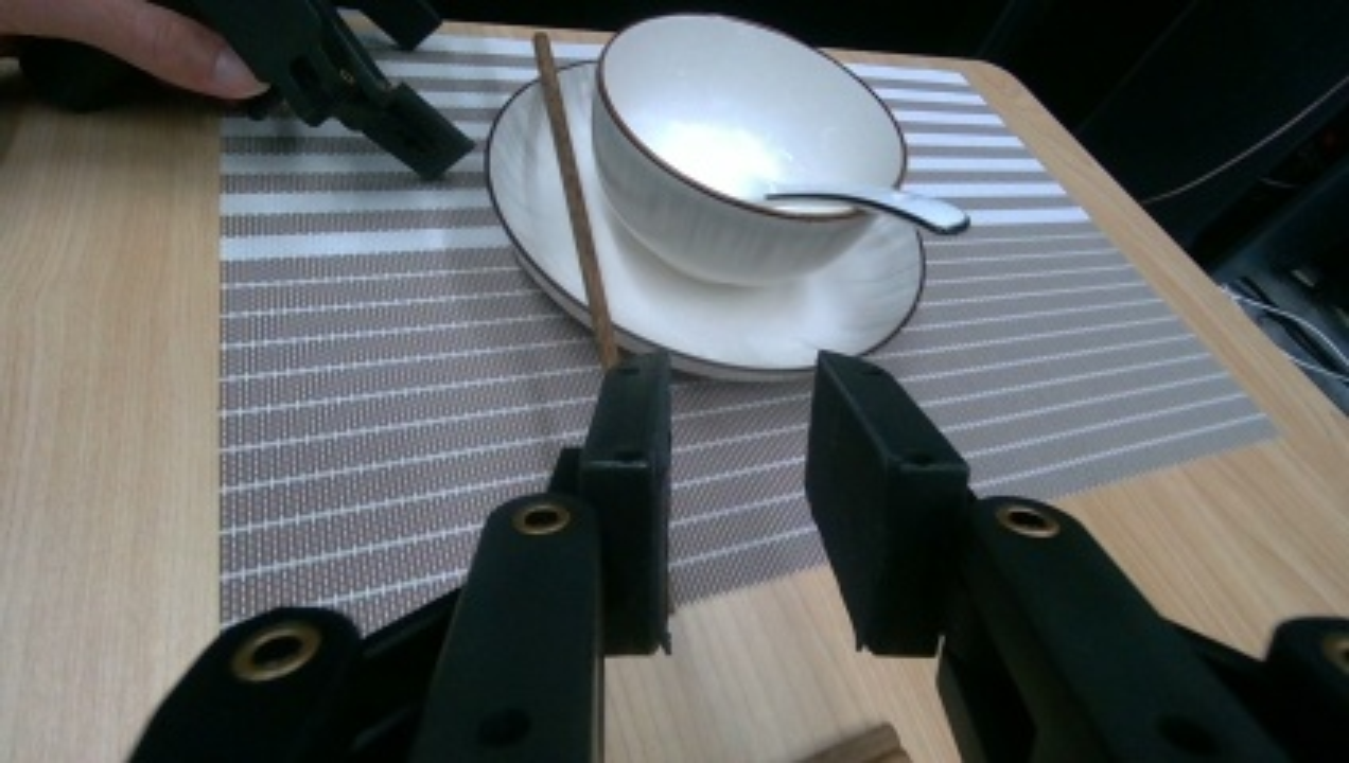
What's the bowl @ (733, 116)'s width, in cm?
10.9 centimeters

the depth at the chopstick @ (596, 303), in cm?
21.9 centimeters

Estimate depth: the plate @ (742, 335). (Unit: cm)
26.8 centimeters

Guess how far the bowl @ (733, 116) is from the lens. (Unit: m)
0.278 meters

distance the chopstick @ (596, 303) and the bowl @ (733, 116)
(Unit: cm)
11.3 centimeters

